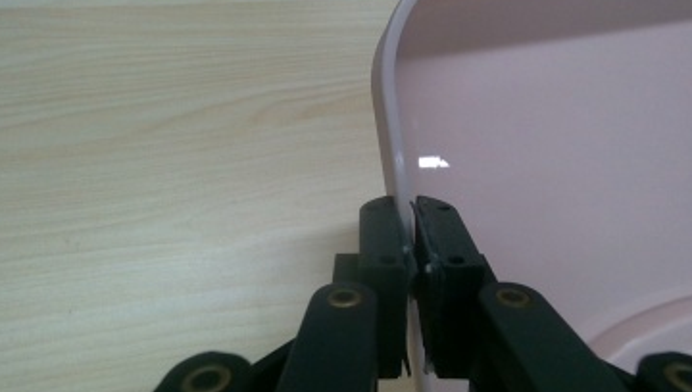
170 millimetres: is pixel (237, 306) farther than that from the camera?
Yes.
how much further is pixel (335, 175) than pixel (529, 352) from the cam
About 223 millimetres further away.
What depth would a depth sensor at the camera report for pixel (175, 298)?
247 millimetres from the camera.
